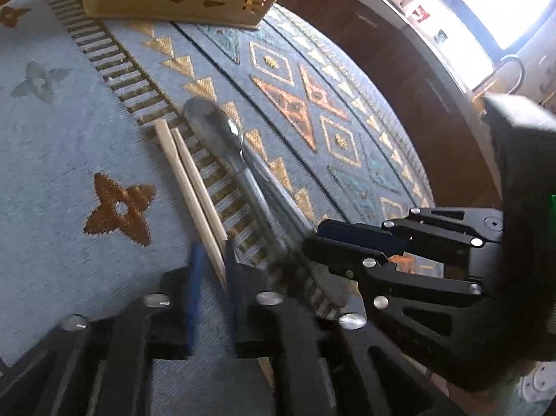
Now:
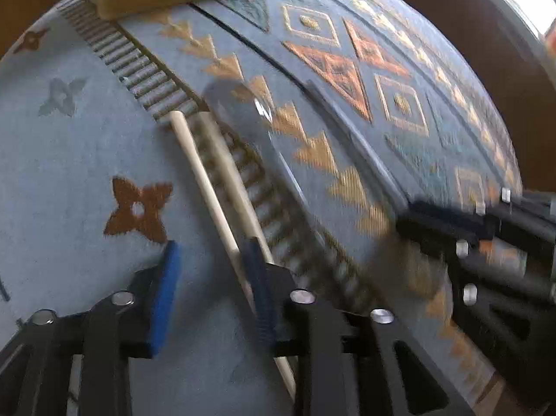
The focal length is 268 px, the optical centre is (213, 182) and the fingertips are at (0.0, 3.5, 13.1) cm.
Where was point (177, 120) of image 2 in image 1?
[161, 128]
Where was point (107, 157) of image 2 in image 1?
[89, 152]
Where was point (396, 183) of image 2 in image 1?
[335, 204]
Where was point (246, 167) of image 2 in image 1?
[221, 180]
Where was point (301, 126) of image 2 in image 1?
[263, 149]
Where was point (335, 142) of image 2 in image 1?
[289, 166]
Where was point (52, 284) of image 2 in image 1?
[21, 284]
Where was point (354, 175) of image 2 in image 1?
[305, 194]
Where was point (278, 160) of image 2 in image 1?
[248, 176]
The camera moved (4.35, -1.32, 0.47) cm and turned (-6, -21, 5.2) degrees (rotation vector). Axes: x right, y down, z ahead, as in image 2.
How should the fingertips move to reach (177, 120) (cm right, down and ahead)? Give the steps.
Match in image 1: (161, 128)
Lens distortion: small
With the camera's turn undone = (161, 128) rotated by (6, 21, -5.2) degrees = (254, 99)
Parallax in x = 254 - 177 = 77 px
Pixels from centre = 254 - 213 = 41 px
Depth = (focal length * move right - pixels from centre * move ahead) / parallax = (268 * 4.35 - 41 * 0.47) / 77 = (1165.8 - 19.27) / 77 = 1146.53 / 77 = 14.9 cm
Right of the camera ~ -2.0 cm
Down from the camera ~ -3.6 cm
Offset = (right, down, depth) - fingertips = (-2.0, -3.6, 14.9) - (0.0, 3.5, 13.1) = (-2.0, -7.1, 1.8) cm
Is that point where the fingertips would close? no
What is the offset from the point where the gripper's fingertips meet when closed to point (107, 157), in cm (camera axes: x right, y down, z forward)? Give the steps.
Match in image 1: (89, 152)
Lens distortion: small
With the camera's turn undone = (89, 152) rotated by (6, 21, -5.2) degrees = (191, 133)
Parallax in x = 191 - 107 = 84 px
Pixels from centre = 191 - 213 = -22 px
Depth = (focal length * move right - pixels from centre * move ahead) / parallax = (268 * 4.35 - (-22) * 0.47) / 84 = (1165.8 - (-10.34)) / 84 = 1176.14 / 84 = 14.0 cm
Right of the camera ~ -5.9 cm
Down from the camera ~ -1.4 cm
Offset = (right, down, depth) - fingertips = (-5.9, -1.4, 14.0) - (0.0, 3.5, 13.1) = (-5.9, -4.9, 0.9) cm
Is that point where the fingertips would close? no
